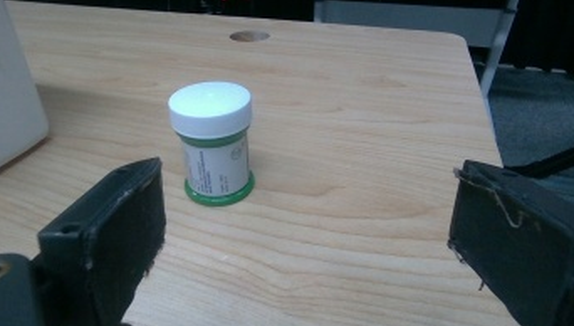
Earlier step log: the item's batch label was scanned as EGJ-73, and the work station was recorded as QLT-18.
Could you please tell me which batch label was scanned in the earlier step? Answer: The scanned batch label was EGJ-73.
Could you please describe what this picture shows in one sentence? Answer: A small jar with a white lid and a green base stands on a light wood-grain table, with two dark, worn gripper fingers reaching in from the left and right edges.
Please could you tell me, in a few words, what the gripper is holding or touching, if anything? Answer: Nothing; the gripper is open.
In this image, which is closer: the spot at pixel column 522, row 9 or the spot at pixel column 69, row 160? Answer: the spot at pixel column 69, row 160
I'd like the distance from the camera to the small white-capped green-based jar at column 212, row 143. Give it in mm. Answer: roughly 172 millimeters
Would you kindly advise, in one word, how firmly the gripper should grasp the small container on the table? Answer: Gently
